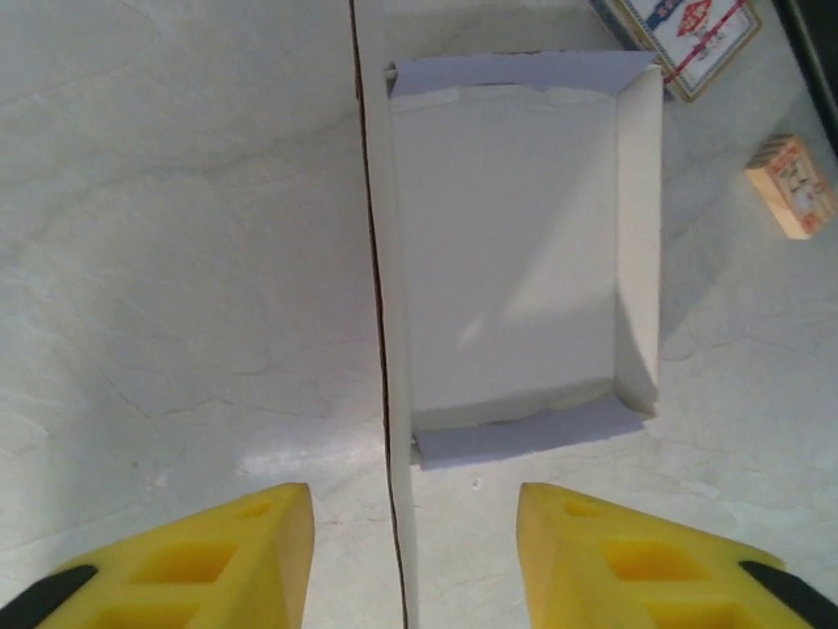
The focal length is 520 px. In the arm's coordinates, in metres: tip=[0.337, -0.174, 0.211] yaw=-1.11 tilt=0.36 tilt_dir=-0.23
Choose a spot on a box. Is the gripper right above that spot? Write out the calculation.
Box: at (792, 186)
Where the gripper would land: (329, 319)
Gap right in the image ≈ 0.274 m
Gap up in the image ≈ 0.071 m
Image right, in the arm's axes = (cos(yaw), sin(yaw)) = (cos(-1.11), sin(-1.11)) = (0.445, -0.896)
Image up, in the arm's axes = (-sin(yaw), cos(yaw)) = (0.896, 0.445)
Move = gap right * image right + gap up * image up = 0.274 * (0.445, -0.896) + 0.071 * (0.896, 0.445) = (0.186, -0.214) m
Goal = tip + move = (0.337, -0.174) + (0.186, -0.214) = (0.523, -0.388) m
Length of the move = sqrt(0.186^2 + (-0.214)^2) = 0.284 m
Lined up (within 0.02 m)? 0.284 >= 0.02, so no
